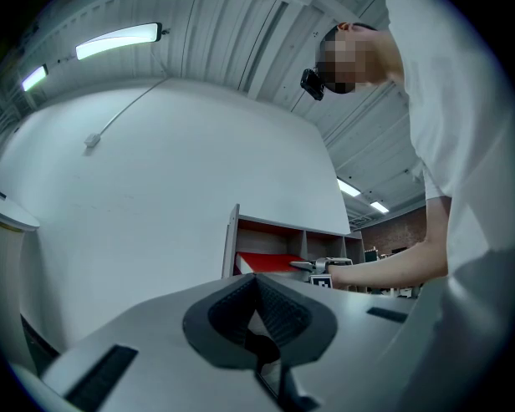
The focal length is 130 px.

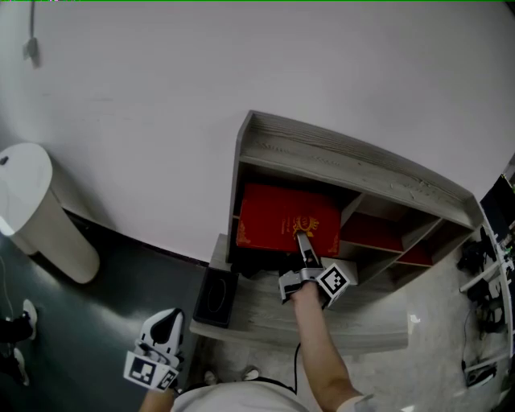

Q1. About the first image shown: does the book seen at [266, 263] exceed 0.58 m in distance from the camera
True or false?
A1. false

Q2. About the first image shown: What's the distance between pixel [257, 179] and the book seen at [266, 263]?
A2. 0.493 m

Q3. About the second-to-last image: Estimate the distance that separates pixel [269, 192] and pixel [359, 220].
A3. 4.512 m

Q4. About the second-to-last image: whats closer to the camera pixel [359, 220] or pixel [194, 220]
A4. pixel [194, 220]

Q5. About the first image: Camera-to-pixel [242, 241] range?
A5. 0.550 m

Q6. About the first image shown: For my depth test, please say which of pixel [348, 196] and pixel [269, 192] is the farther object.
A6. pixel [348, 196]

